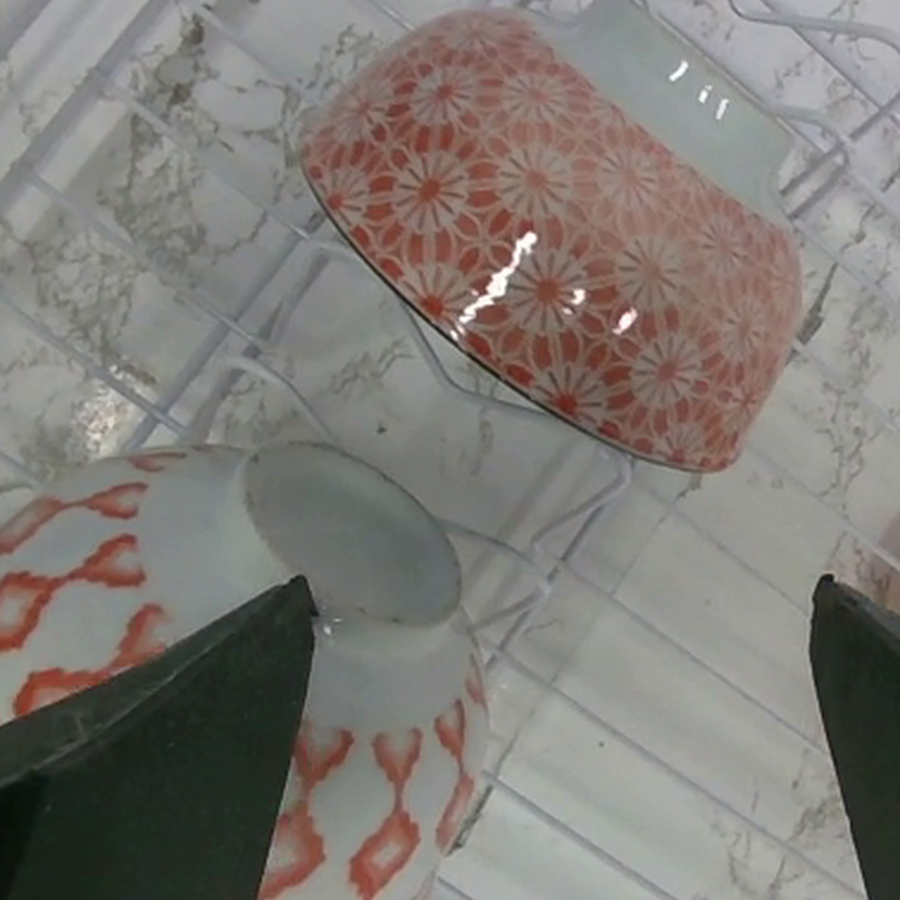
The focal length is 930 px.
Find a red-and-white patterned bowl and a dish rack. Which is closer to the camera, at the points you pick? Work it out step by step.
Red-and-white patterned bowl: at (551, 184), depth ≈ 15.1 cm
Dish rack: at (79, 263), depth ≈ 25.2 cm
Depths: 15.1 < 25.2
Closer: red-and-white patterned bowl
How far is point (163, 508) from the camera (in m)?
0.16
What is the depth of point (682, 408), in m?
0.17
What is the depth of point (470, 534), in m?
0.27
